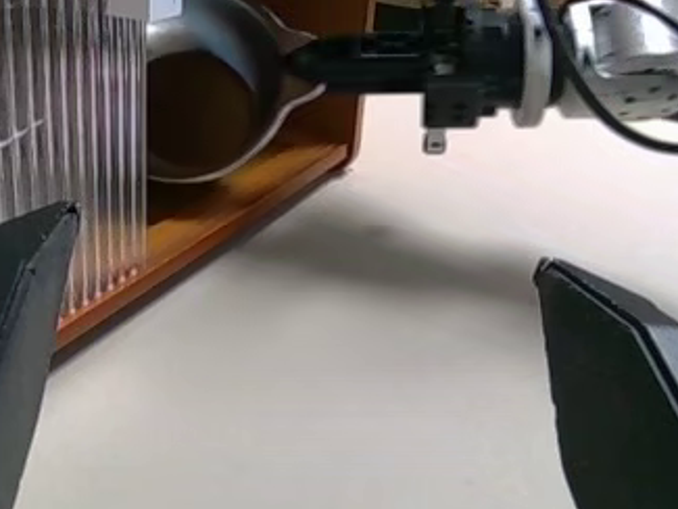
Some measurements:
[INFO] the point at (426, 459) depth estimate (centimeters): 29.8
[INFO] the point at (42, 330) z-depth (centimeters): 9.0
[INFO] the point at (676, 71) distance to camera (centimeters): 37.9
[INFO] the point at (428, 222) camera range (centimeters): 46.0
